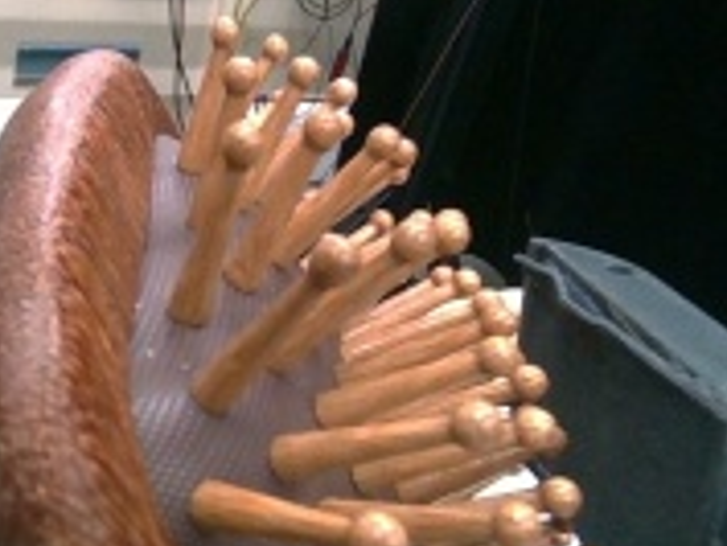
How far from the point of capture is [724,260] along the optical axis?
1.361 meters

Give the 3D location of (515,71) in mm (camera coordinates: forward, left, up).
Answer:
(1428, -224, 309)

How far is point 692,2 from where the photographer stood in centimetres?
133.5

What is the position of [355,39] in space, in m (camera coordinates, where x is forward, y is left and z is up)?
(1.651, 0.020, 0.428)

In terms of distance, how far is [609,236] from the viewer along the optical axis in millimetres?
1483

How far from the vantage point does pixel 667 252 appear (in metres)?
1.420

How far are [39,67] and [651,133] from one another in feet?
3.028

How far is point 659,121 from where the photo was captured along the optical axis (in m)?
1.397

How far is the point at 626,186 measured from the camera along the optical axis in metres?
1.447

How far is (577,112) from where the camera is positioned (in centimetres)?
148.6

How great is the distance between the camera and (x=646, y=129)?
1413mm

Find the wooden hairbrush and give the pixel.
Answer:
[137, 445]

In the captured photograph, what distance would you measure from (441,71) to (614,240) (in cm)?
38.1
